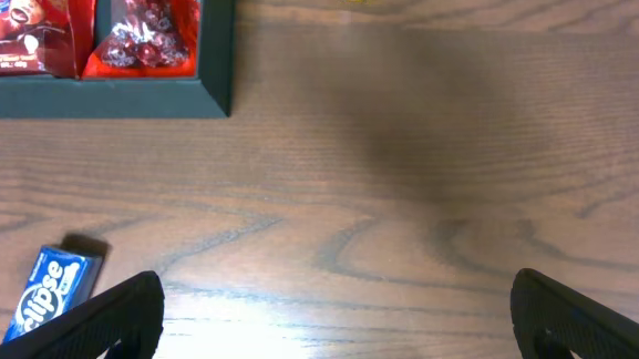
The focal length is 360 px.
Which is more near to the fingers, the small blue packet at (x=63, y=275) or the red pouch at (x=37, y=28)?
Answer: The nearer one: the small blue packet.
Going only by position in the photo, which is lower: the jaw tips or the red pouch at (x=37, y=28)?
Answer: The jaw tips are lower in the photo.
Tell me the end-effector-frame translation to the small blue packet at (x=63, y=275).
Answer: Go 19.9 cm to the left, 11.1 cm down and 13.3 cm forward.
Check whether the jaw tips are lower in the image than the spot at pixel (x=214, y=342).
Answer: No.
